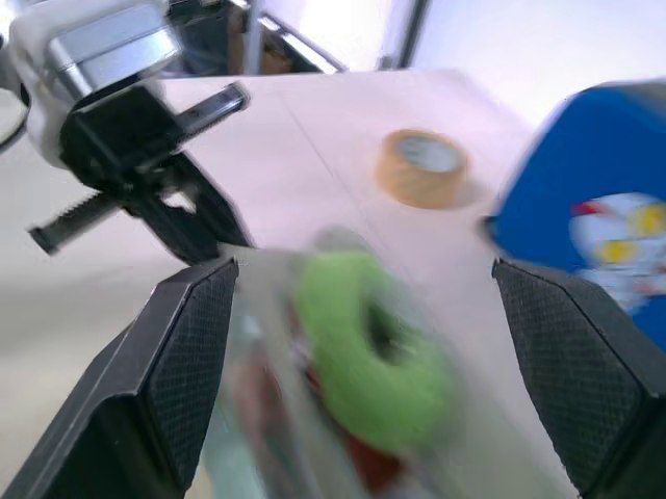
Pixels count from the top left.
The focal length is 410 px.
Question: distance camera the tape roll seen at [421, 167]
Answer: approx. 44.5cm

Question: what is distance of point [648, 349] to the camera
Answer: approx. 6.1cm

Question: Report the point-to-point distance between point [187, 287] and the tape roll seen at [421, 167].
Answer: approx. 40.2cm

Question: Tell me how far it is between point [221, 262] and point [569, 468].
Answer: approx. 8.0cm

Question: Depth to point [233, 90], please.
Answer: approx. 21.7cm

